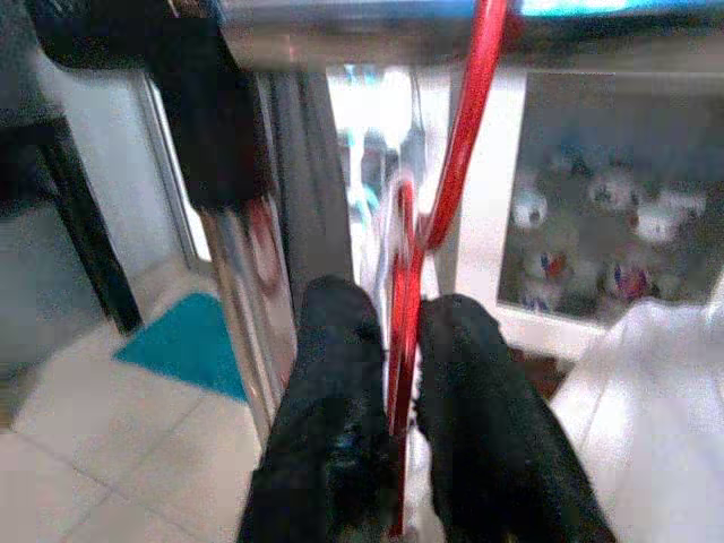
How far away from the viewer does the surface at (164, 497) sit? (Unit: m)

0.909

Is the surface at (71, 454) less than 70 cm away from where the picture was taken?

no

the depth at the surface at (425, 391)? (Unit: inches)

2.8

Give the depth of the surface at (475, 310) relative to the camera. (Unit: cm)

8.0

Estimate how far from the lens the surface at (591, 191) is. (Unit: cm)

59.5

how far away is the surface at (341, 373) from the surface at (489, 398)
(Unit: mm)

21

